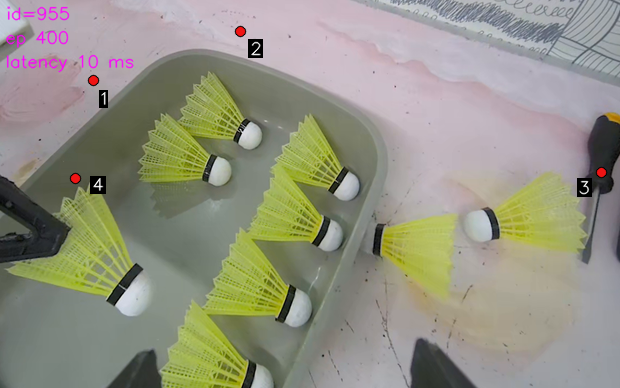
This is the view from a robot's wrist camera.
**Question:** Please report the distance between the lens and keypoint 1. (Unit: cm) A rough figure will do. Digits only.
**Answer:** 42

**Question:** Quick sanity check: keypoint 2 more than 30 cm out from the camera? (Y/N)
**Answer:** Y

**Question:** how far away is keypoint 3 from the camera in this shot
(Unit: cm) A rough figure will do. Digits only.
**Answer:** 36

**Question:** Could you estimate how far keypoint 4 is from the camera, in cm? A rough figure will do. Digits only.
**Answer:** 32

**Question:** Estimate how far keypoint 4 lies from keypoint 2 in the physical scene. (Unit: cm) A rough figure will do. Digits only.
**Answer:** 27

